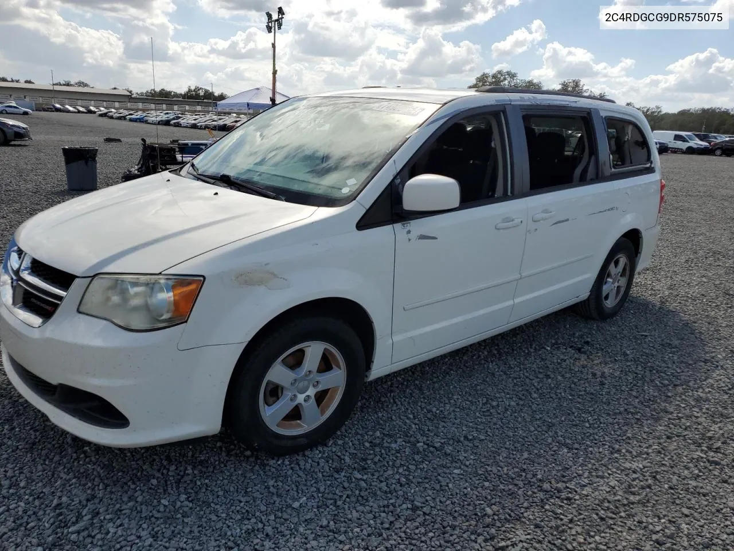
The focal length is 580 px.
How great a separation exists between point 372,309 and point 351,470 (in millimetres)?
804

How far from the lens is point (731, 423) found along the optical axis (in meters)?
3.55

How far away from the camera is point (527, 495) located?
2758mm

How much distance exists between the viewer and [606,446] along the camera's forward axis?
3.20 metres

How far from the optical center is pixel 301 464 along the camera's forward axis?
2893 mm

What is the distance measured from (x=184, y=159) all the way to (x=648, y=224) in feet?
31.9

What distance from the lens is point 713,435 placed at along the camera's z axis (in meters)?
3.40

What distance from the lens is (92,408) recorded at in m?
2.53

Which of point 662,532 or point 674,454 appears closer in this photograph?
point 662,532

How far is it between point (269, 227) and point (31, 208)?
7433 mm

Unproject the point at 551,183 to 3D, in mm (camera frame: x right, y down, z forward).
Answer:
(1274, -630, 4008)

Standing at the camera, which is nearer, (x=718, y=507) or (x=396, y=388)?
(x=718, y=507)

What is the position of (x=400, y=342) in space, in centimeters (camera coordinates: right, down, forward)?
(19, 37, 324)

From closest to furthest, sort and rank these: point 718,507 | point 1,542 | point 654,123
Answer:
1. point 1,542
2. point 718,507
3. point 654,123

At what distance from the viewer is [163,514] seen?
8.16 ft

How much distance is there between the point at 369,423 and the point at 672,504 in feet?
5.10

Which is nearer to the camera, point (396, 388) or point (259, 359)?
point (259, 359)

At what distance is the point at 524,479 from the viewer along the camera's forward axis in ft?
9.41

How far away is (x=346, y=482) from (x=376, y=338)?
74 cm

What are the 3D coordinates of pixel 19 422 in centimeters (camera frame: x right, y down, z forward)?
(-182, 77, 306)

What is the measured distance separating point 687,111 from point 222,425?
277ft

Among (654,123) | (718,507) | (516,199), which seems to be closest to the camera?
(718,507)

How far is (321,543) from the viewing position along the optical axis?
7.82 ft
